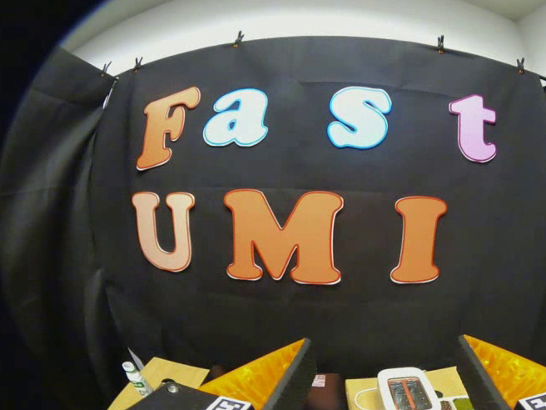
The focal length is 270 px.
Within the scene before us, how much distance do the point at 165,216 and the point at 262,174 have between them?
1.219 feet

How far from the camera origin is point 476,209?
0.643 meters

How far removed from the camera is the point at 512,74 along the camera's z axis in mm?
619

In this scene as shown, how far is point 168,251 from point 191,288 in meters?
0.157

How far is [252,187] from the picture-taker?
31.41 inches

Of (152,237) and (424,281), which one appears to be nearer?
(424,281)

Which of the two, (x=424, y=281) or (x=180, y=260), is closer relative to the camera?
(x=424, y=281)

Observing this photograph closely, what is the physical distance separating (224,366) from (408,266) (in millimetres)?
759

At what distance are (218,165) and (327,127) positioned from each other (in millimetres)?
348

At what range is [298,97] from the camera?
0.786 m

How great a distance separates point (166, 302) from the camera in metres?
0.871

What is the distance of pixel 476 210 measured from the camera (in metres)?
0.642

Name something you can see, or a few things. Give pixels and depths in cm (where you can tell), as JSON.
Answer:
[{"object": "small white bottle", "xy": [133, 378]}, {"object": "white slot toaster", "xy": [408, 403], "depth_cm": 35.9}]

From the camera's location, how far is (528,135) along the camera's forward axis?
59.9 centimetres

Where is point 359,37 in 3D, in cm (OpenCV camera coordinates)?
(21.7, -67.8, 75.7)

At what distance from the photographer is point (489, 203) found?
0.632 metres

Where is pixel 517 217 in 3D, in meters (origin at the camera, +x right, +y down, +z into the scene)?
(0.752, 0.029, 0.602)
